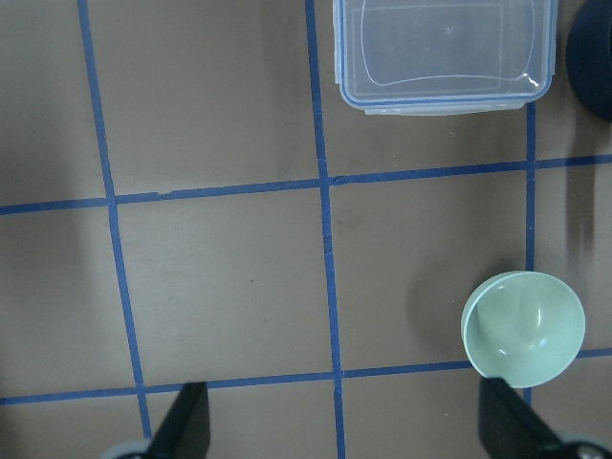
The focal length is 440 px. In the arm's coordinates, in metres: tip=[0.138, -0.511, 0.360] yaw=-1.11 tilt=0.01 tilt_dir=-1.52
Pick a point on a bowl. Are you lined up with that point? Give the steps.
Bowl: pixel (523, 316)
Spot straight below the gripper: (317, 243)
Offset right in the picture ≈ 0.245 m
Offset up in the picture ≈ -0.095 m
Picture right, in the arm's axes = (cos(yaw), sin(yaw)) = (cos(-1.11), sin(-1.11)) = (0.445, -0.896)
Picture up, in the arm's axes = (-sin(yaw), cos(yaw)) = (0.896, 0.445)
Move = offset right × picture right + offset up × picture up = 0.245 × (0.445, -0.896) + (-0.095) × (0.896, 0.445) = (0.024, -0.262) m
Goal = tip + move = (0.138, -0.511) + (0.024, -0.262) = (0.162, -0.773) m
Length of the move = √(0.024² + (-0.262)²) = 0.263 m
Lined up (within 0.02 m)? 0.263 ≥ 0.02, so no
